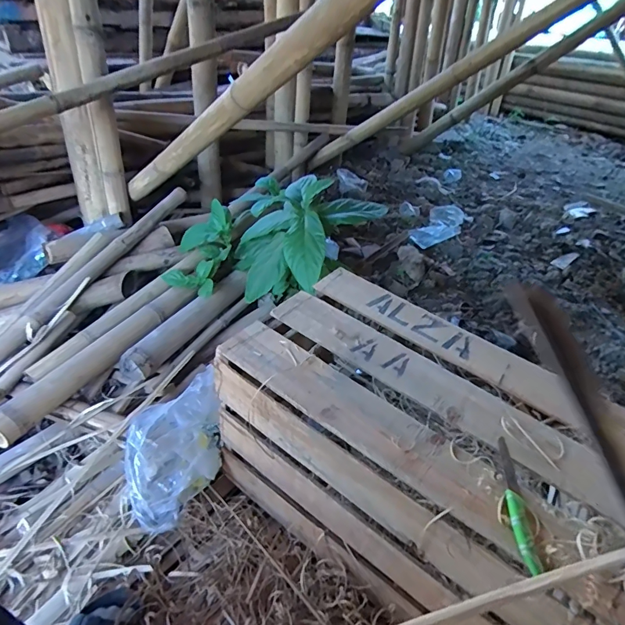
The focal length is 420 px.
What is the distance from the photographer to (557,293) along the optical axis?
1.54 meters

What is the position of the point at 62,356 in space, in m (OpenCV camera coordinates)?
(-0.571, 0.100, 0.951)

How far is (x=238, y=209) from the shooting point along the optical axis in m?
1.44

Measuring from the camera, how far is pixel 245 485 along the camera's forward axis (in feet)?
2.68

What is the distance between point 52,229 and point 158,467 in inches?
42.08

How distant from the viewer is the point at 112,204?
4.256 feet

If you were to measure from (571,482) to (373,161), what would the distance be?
219.5 cm

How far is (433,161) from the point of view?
2.52 meters

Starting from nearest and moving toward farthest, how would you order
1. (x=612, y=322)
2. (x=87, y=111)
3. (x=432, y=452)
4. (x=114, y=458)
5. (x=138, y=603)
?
(x=432, y=452)
(x=138, y=603)
(x=114, y=458)
(x=87, y=111)
(x=612, y=322)

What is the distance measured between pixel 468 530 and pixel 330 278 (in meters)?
0.50

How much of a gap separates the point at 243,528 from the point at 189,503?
0.389ft

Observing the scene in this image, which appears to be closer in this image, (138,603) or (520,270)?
(138,603)

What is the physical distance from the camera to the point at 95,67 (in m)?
1.10

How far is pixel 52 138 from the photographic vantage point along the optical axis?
1.36 metres

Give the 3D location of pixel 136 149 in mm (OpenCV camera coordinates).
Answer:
(-629, -584, 1493)

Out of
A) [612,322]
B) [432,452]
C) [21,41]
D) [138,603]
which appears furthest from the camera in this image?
[21,41]

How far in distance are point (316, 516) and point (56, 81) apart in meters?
1.36

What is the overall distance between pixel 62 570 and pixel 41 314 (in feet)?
1.87

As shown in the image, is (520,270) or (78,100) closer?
(78,100)

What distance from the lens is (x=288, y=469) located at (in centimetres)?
67.9

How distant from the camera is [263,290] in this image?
43.94 inches

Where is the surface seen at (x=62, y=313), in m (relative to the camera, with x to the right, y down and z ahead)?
(-0.614, 0.004, 1.024)

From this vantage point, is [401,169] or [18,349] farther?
[401,169]
